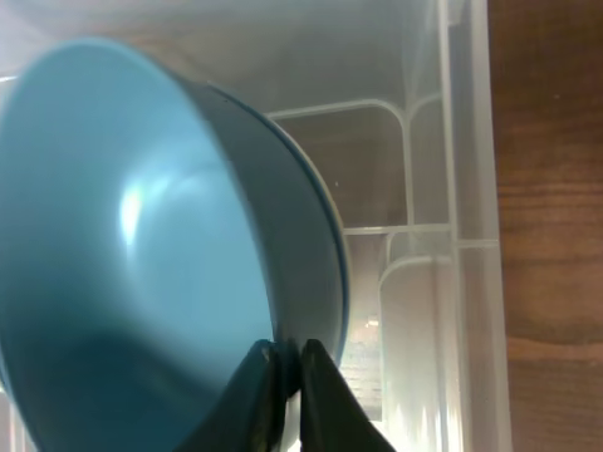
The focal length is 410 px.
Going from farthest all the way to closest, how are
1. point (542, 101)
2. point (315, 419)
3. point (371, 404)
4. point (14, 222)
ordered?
point (371, 404), point (542, 101), point (14, 222), point (315, 419)

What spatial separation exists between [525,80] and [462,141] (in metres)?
0.040

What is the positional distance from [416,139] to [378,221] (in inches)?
1.83

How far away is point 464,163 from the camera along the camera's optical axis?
20.8 centimetres

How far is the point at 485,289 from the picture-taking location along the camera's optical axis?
0.205 m

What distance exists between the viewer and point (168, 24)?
0.254 meters

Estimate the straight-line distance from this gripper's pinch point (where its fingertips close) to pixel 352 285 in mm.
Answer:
130

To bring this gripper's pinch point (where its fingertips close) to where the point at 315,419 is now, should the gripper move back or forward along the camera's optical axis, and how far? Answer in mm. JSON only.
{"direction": "back", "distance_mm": 31}

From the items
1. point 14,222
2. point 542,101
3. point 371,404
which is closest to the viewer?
point 14,222

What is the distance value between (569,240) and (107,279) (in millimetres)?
211

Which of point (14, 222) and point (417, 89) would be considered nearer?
point (14, 222)

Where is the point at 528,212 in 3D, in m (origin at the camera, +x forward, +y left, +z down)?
(0.200, -0.109, -0.006)

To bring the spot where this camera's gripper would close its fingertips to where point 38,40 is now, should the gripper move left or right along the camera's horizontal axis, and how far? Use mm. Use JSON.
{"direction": "left", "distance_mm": 187}

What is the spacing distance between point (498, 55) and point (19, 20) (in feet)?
1.068

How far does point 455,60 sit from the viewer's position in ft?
0.684

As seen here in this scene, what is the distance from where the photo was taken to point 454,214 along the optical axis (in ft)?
0.686

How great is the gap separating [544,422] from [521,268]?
0.243ft

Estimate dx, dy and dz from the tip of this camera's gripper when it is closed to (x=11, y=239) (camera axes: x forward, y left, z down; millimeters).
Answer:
(57, 108, -29)

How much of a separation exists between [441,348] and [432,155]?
3.89 inches

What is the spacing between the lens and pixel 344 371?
0.223 meters

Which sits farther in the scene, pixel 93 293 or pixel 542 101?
pixel 542 101

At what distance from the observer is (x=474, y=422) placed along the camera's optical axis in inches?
8.12

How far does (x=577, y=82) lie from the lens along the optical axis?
7.65 inches

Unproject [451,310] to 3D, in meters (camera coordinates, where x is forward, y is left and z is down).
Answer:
(0.209, -0.076, 0.043)

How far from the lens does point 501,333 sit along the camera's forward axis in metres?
0.203

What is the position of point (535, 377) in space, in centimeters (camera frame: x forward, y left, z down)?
(19.9, -11.2, 7.2)
